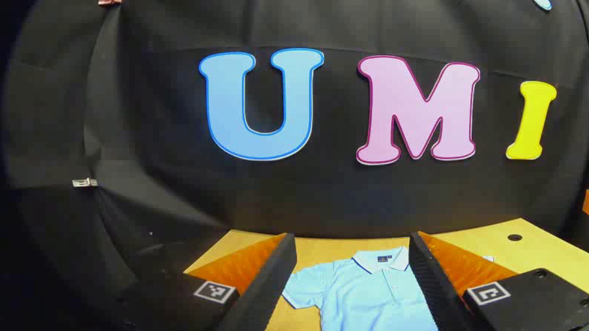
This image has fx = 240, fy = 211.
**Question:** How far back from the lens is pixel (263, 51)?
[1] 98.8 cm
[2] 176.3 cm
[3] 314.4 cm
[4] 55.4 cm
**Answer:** [4]

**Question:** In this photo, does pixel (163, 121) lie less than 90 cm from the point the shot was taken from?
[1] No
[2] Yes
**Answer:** [2]

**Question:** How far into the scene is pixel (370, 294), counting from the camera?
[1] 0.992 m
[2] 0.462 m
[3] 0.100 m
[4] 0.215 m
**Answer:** [2]

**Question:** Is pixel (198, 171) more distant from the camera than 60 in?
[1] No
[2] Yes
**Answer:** [1]

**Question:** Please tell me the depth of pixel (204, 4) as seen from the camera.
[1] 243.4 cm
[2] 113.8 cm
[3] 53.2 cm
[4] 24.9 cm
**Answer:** [3]

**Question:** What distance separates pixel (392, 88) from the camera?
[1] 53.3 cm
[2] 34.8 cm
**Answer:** [1]

